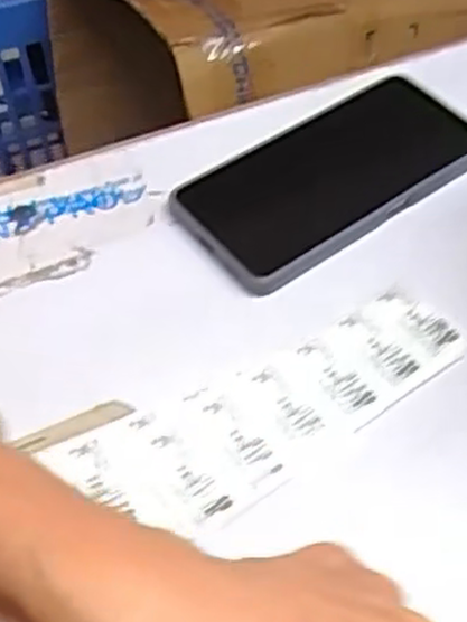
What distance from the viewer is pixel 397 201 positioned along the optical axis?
431 mm

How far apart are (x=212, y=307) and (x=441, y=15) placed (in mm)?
518

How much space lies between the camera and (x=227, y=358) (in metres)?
0.382

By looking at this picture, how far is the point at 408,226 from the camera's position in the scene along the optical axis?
0.433 m

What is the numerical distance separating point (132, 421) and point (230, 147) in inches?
6.46

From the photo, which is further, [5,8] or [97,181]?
[5,8]

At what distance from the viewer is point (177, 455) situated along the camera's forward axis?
349 mm

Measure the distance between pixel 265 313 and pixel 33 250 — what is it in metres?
0.121

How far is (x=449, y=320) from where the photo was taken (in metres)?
0.386

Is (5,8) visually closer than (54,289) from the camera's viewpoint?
No

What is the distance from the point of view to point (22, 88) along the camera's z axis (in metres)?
1.106

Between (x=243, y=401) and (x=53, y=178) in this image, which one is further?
(x=53, y=178)

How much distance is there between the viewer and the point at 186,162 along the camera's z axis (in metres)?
0.450

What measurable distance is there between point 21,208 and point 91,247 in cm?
4.6

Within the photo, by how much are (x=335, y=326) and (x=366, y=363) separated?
0.94 inches

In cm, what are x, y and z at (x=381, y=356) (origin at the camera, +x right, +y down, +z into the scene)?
(6.6, 2.0, 37.7)

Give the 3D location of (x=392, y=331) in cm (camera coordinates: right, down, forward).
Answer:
(7.2, 0.9, 38.5)

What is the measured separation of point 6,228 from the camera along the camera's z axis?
435mm

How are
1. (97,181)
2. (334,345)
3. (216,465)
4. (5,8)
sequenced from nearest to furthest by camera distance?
(216,465) → (334,345) → (97,181) → (5,8)

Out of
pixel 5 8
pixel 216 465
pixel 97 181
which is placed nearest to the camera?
pixel 216 465

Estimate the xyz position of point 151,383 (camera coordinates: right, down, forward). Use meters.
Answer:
(-0.035, 0.031, 0.376)

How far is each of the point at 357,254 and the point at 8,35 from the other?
0.768m

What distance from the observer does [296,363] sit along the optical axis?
376mm
